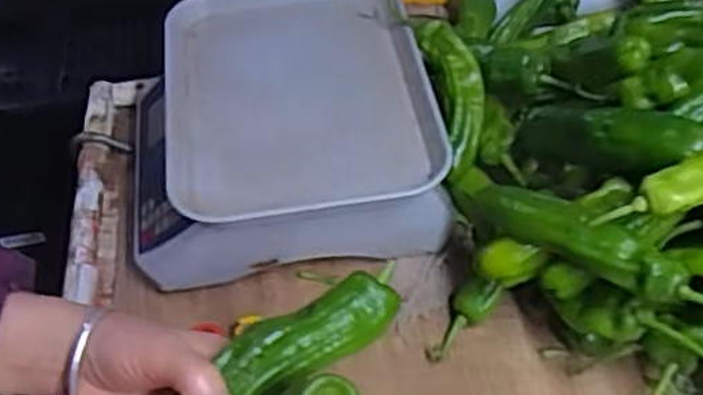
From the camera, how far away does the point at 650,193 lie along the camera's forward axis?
516 mm

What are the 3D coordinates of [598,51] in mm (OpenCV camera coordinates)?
(191, -114, 647)

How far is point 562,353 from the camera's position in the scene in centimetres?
62.9

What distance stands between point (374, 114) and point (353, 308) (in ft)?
0.929

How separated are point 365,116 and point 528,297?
0.197 metres

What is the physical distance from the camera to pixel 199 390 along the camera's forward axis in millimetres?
389

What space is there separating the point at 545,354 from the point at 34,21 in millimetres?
758

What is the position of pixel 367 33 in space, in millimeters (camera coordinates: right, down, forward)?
(14, -151, 755)

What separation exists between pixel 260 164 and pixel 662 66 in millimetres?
314

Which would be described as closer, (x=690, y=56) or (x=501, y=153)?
(x=690, y=56)

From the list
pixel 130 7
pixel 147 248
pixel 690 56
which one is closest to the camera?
pixel 690 56

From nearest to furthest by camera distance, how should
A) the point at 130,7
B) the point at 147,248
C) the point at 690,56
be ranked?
the point at 690,56
the point at 147,248
the point at 130,7

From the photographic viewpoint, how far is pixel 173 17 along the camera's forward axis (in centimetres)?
75.7

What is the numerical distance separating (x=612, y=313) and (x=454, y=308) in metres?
0.127

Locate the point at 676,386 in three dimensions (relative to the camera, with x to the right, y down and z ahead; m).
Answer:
(0.235, 0.137, 0.604)

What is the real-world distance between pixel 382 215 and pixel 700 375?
0.841 feet

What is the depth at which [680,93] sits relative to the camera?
598 mm

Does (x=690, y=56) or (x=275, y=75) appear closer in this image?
(x=690, y=56)

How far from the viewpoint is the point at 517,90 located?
0.720 meters

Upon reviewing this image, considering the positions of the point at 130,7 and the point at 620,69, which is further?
the point at 130,7

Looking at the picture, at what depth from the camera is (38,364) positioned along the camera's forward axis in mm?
432

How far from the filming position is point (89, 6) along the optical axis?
100.4 centimetres

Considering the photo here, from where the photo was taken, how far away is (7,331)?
43.2 cm
